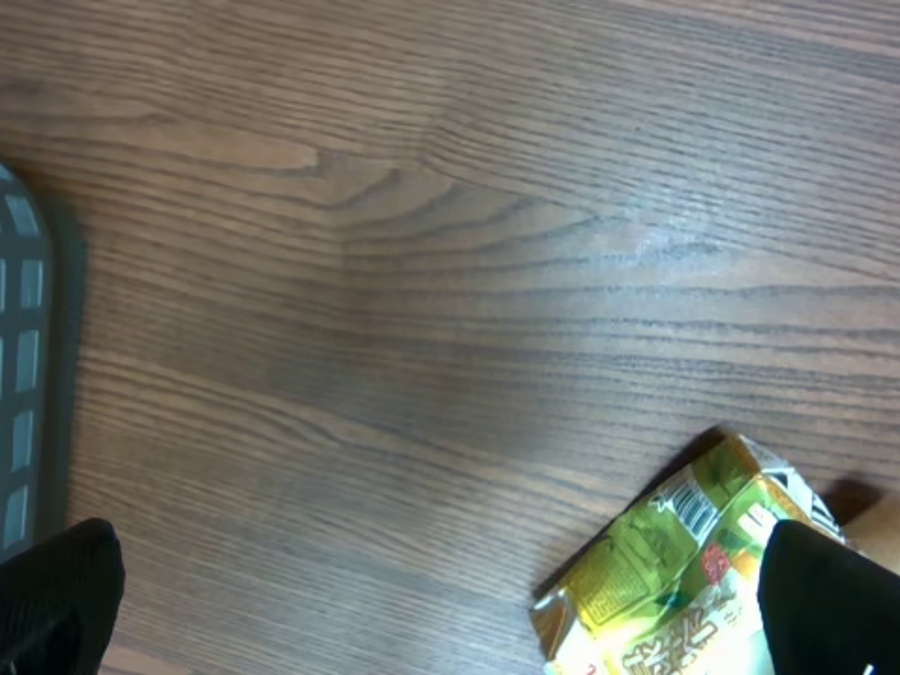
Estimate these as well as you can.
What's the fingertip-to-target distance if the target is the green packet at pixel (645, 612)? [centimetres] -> 20.4 centimetres
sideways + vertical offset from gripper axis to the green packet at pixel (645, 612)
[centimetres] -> 9.2 centimetres to the right, 14.5 centimetres down
